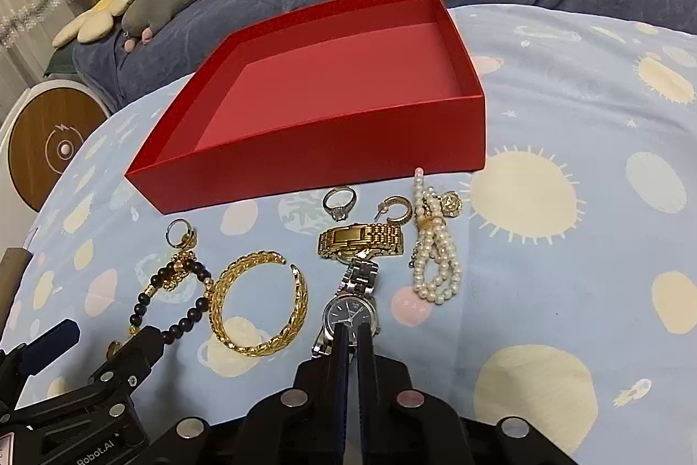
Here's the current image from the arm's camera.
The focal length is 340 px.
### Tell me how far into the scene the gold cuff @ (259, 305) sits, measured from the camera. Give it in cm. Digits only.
17.1

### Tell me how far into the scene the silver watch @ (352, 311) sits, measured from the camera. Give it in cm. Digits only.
14.6

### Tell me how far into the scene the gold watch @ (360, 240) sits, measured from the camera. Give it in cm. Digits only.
16.9

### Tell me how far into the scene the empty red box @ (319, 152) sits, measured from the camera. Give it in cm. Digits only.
18.0

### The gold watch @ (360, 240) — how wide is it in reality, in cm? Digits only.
1.8

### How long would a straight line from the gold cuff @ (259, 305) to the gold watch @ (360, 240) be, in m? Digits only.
0.063

